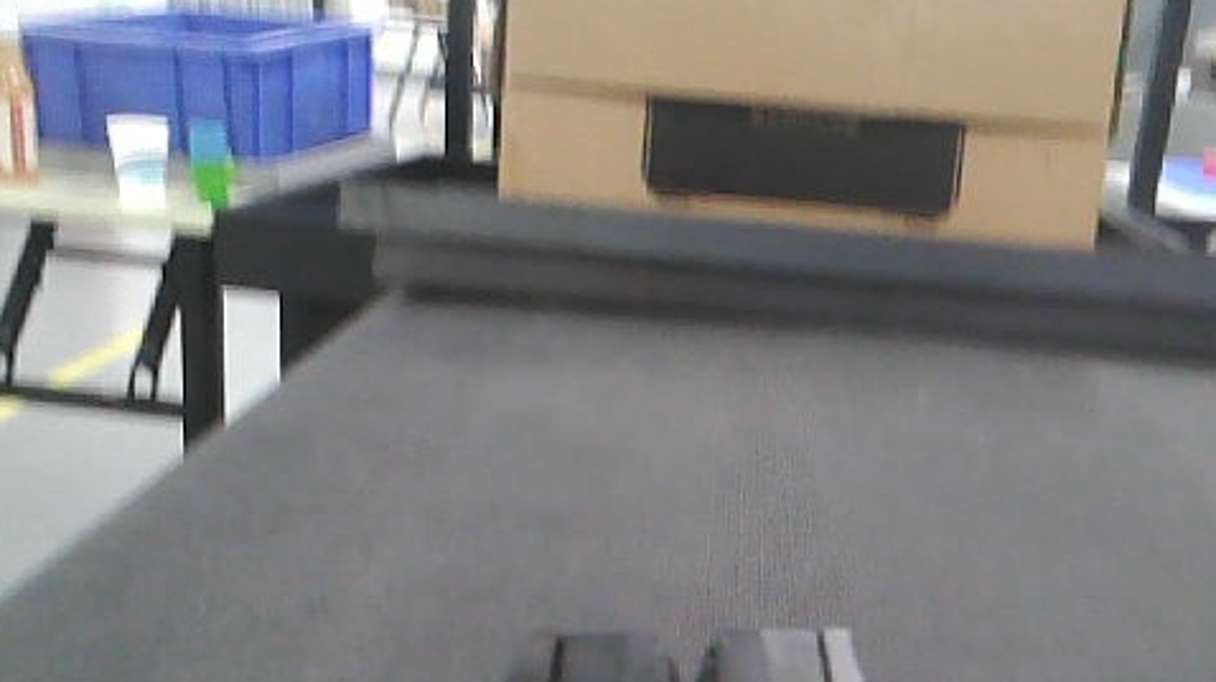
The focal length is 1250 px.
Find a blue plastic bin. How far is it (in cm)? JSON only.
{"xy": [199, 80], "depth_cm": 146.6}
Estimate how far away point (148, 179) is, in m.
1.429
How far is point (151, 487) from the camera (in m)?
0.611
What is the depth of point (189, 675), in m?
0.454
